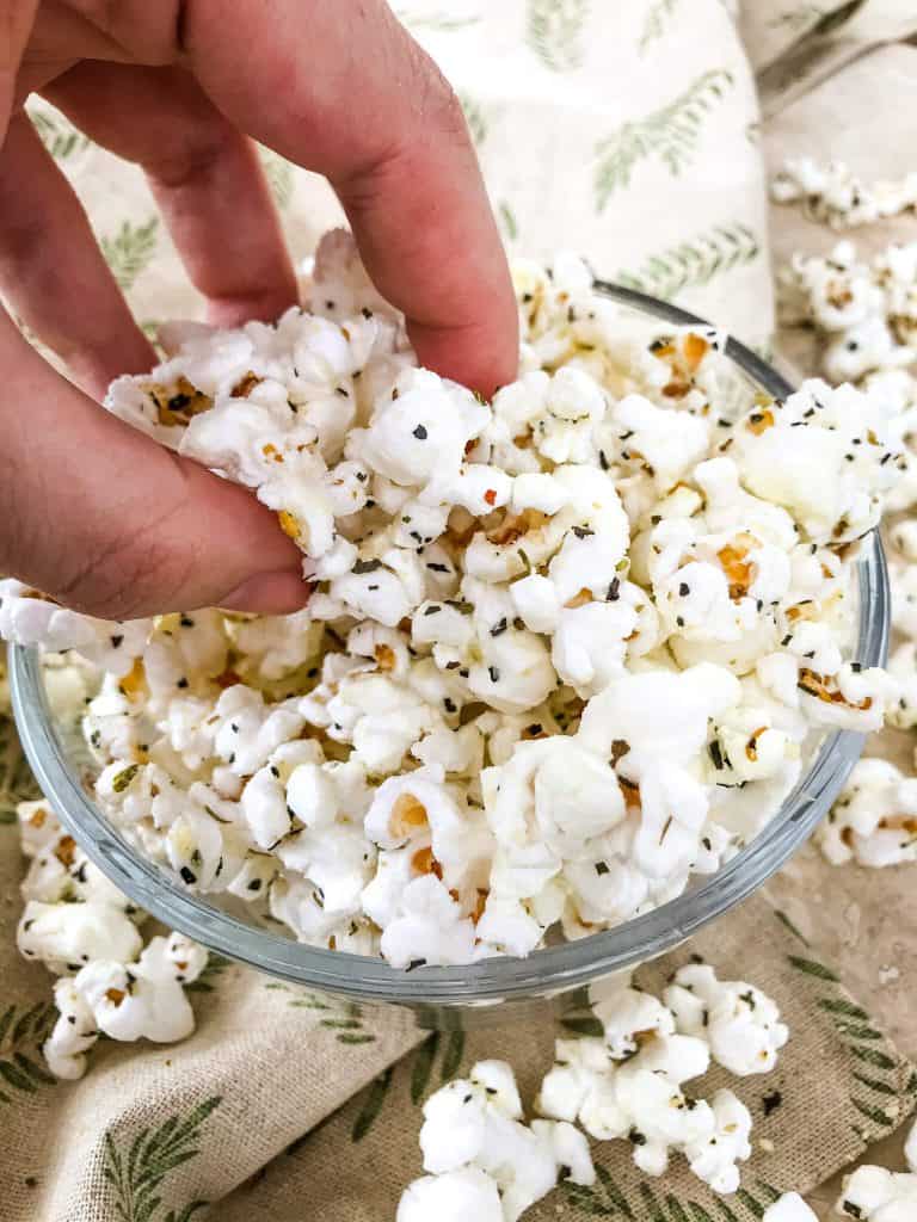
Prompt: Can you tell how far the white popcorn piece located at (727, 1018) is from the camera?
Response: About 315 mm from the camera.

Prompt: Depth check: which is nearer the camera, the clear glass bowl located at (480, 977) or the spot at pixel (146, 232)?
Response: Should be the clear glass bowl located at (480, 977).

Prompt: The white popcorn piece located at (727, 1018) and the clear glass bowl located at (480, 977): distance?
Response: ~56 mm

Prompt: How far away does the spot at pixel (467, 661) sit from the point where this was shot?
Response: Close to 280 mm.

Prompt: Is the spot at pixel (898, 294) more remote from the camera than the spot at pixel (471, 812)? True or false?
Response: true

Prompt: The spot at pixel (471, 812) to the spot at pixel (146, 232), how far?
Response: Somewhere around 173 mm.

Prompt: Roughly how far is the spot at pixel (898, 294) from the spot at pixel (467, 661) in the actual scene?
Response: It comes to 172 mm.

